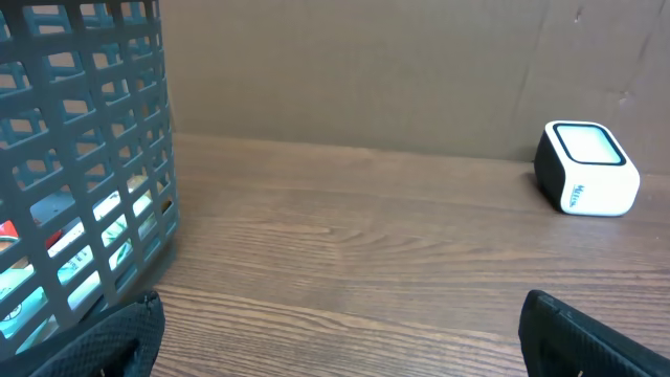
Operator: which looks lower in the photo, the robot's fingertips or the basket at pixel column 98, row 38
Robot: the robot's fingertips
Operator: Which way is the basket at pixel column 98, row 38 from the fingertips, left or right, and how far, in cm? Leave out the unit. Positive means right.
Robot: -14.4
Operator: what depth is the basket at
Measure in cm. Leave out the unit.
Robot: 20.5
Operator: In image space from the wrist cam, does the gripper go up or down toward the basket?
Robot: up
